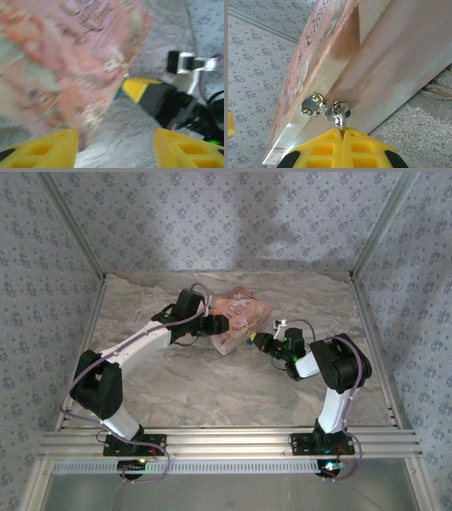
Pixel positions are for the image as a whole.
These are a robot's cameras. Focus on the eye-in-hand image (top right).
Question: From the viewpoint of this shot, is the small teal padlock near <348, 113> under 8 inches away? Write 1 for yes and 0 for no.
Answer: 1

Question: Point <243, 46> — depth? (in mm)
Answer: 666 millimetres

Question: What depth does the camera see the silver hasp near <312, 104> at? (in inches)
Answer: 3.6 inches

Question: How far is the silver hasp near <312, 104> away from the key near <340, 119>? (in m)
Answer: 0.021 metres

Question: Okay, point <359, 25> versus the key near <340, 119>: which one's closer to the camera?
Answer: point <359, 25>

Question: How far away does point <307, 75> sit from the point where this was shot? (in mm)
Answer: 94 millimetres

